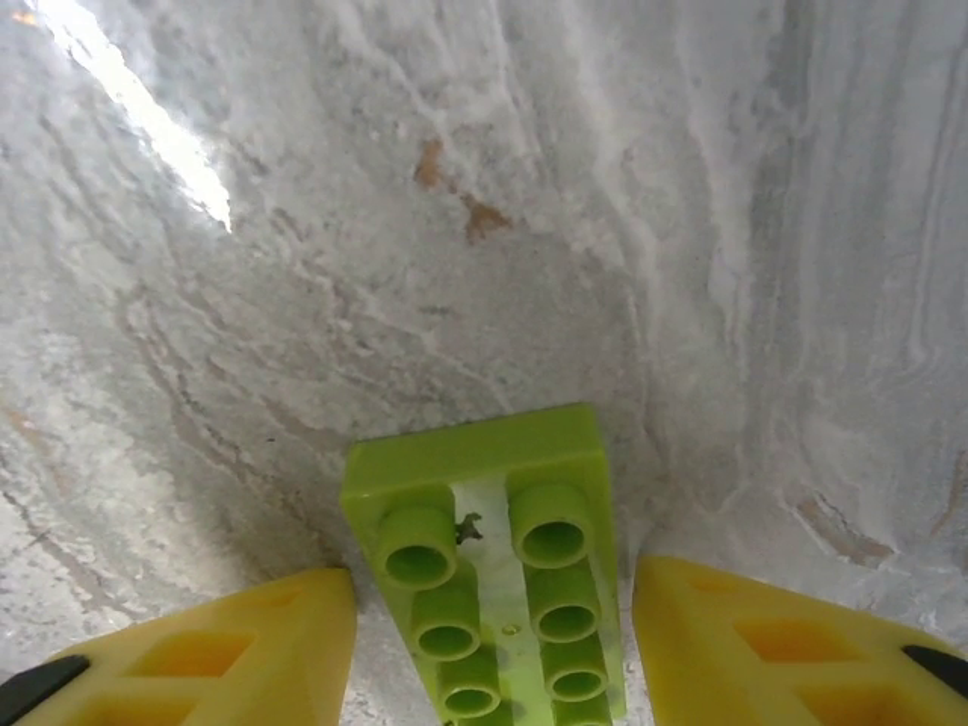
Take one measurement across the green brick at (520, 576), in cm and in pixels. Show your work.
Physical size ≈ 3.1 cm
Edges: (386, 600), (615, 560)
Size in pixels = √((615 - 386)² + (600 - 560)²) = 232 px
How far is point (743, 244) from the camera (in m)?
0.064
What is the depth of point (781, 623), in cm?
7.1
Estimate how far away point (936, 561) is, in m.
0.098
